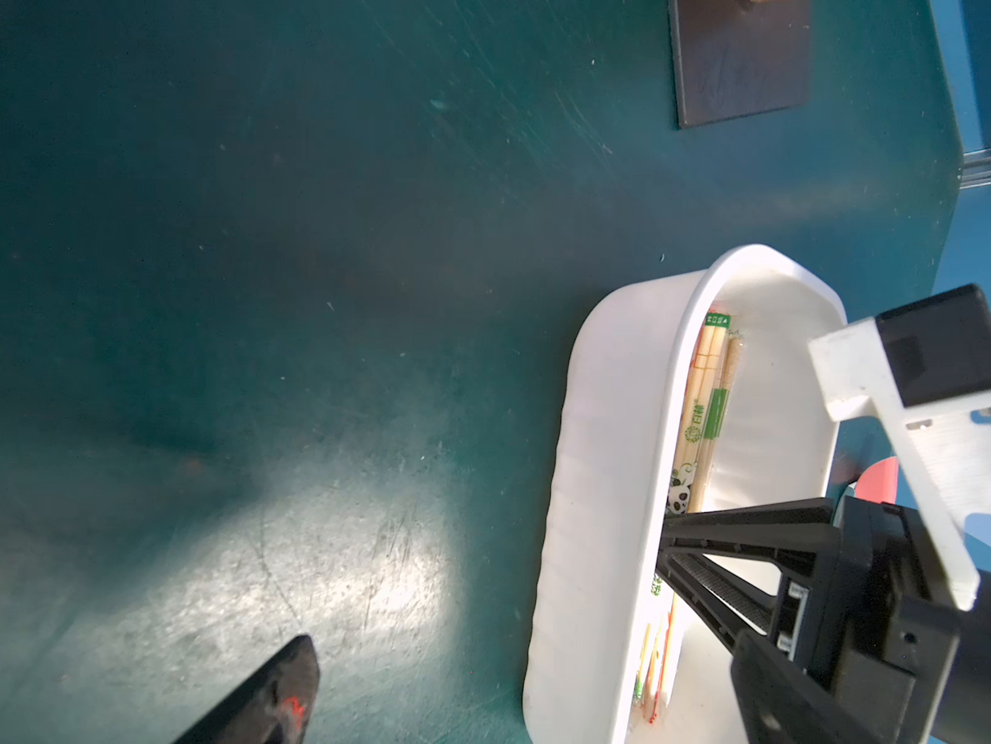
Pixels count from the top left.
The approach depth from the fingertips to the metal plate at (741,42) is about 206 mm.
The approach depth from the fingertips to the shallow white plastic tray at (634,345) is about 73 mm.
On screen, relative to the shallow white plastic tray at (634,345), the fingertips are lower.
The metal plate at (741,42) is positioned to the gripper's right.
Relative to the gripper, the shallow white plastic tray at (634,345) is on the right.
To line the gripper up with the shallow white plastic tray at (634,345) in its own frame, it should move 37 mm to the right and 35 mm up.
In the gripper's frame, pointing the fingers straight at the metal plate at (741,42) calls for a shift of 112 mm to the right and 141 mm up.
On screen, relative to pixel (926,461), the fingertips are lower.
